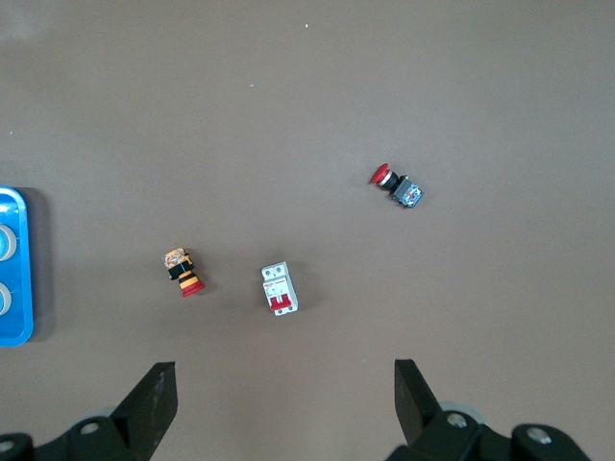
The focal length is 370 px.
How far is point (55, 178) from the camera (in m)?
0.61
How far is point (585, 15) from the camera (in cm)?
57.7
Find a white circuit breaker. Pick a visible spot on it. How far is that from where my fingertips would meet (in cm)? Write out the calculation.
Where the fingertips would meet: pixel (285, 367), depth ≈ 16.4 cm
White circuit breaker: pixel (281, 295), depth ≈ 55.9 cm
Forward = object depth − fingertip depth = 55.9 − 16.4 = 39.5 cm
Right of the fingertips ≈ -3.2 cm
Down from the fingertips ≈ 3.6 cm
Distance = √(forward² + right² + down²) = √(39.5² + (-3.2)² + 3.6²) = 39.8 cm
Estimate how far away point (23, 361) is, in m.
0.64
